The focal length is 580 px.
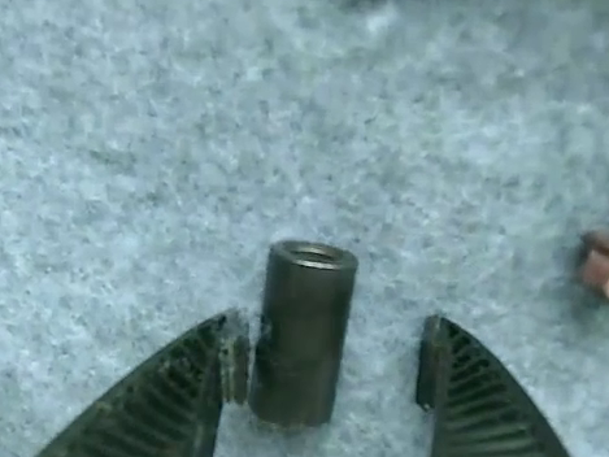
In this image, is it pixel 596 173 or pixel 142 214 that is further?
pixel 142 214

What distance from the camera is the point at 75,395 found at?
0.467 feet

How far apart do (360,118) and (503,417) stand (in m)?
0.061

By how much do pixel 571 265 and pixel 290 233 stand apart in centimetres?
5.6

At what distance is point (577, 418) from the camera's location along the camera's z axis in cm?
11.9

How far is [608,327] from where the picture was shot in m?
0.115

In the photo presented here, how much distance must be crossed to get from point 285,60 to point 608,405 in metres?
0.094

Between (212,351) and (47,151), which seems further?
(47,151)

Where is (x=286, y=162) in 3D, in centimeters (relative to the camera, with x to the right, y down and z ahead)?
(-0.4, -1.4, 12.3)

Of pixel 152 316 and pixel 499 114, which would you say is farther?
pixel 152 316

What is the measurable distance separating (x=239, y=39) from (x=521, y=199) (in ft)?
0.214

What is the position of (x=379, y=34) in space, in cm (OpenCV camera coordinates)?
(1.5, -3.8, 11.5)

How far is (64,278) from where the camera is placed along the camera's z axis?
0.138 m

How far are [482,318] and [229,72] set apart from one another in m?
0.073

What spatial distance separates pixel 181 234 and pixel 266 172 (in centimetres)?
2.4

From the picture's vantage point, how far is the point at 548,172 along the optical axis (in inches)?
4.44

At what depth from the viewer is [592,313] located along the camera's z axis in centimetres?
11.6

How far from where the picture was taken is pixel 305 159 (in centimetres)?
12.2

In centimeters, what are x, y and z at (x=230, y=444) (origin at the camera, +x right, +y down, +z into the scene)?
(-1.7, 5.0, 13.6)

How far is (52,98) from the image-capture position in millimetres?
131

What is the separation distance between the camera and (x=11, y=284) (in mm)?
141
